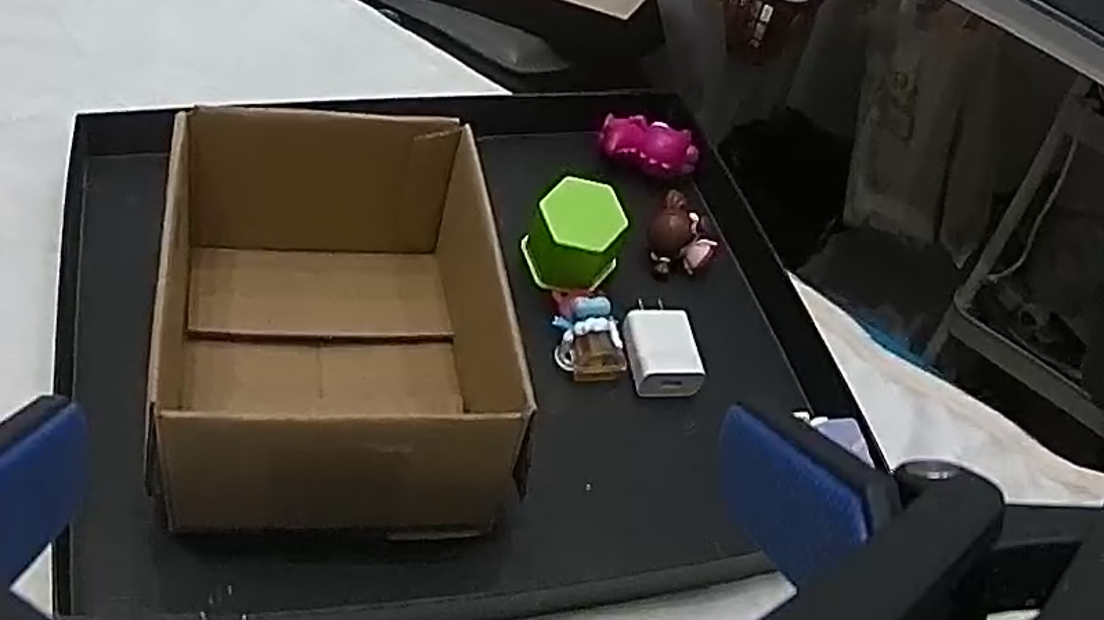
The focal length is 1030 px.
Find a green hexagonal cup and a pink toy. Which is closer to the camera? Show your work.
Green hexagonal cup: pixel (573, 229), depth ≈ 56.2 cm
Pink toy: pixel (646, 141), depth ≈ 66.4 cm
Depths: 56.2 < 66.4
Answer: green hexagonal cup
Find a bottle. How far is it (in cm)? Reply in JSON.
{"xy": [591, 332], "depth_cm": 54.6}
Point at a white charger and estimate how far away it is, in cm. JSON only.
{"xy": [664, 353], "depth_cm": 53.9}
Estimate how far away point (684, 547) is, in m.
0.464
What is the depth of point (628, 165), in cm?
68.8
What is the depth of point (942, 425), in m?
0.524
